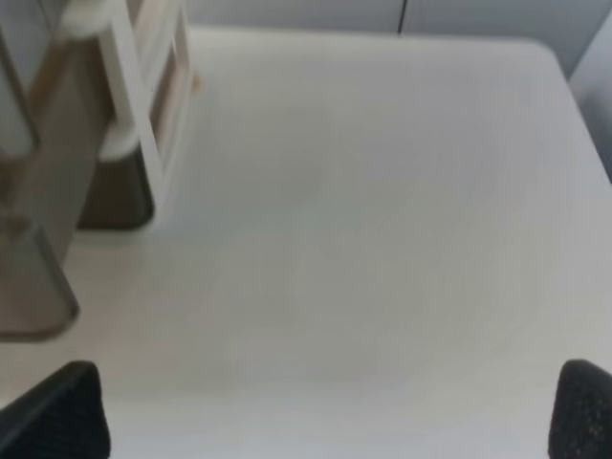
Q: distance from camera to the surface at (x=553, y=326)? Use cm. Just the number.
A: 43.7
Q: distance from camera to the surface at (x=587, y=308)? Use cm. Just the number.
A: 45.0
Q: distance from camera to the surface at (x=67, y=153)? Use cm. Just the number.
A: 31.2
